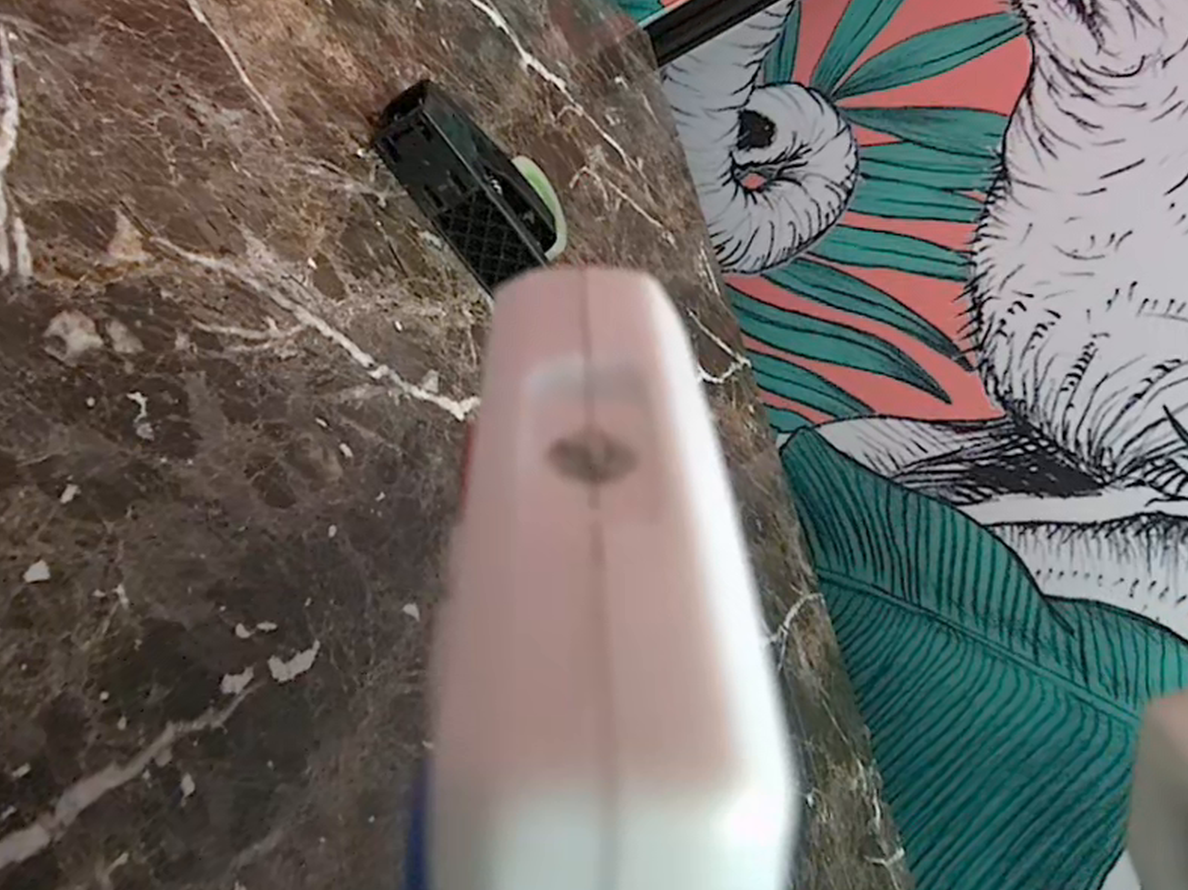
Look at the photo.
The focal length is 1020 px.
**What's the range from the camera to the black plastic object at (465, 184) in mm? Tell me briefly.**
432 mm, roughly.

